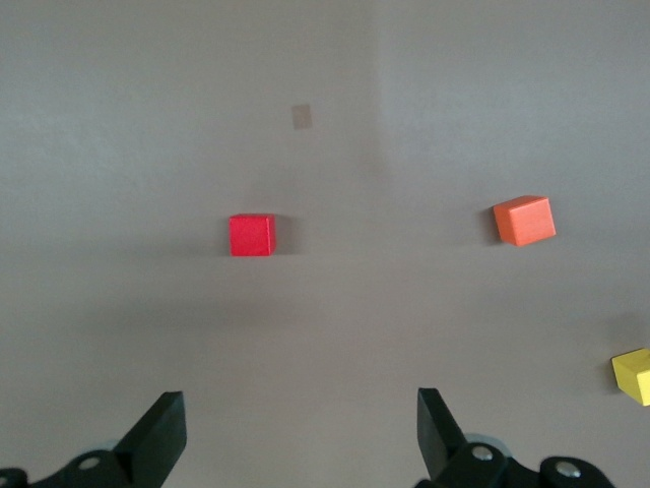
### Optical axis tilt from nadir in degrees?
9°

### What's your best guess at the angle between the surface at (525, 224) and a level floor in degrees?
0°

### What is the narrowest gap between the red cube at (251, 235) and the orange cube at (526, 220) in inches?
11.0 inches

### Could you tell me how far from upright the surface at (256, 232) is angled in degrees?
85°

